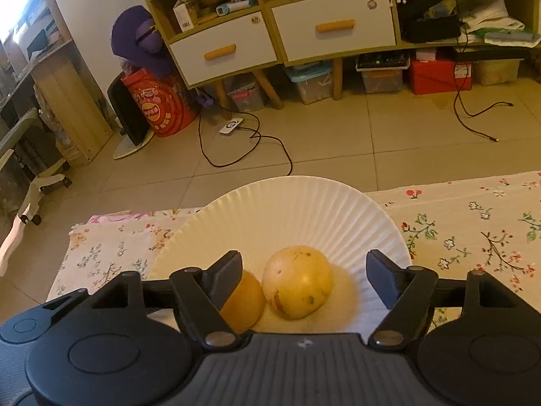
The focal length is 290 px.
Answer: to be horizontally centred in the photo, the flowered cloth near (539, 230) moves left.
In camera directions, the yellow fruit near (296, 280) must be moved to the flowered cloth near (539, 230) by 20.6 cm right, 2.2 cm up and 0.9 cm forward.
The white plate near (264, 216) sits, compared with the flowered cloth near (539, 230), to the left in the photo.
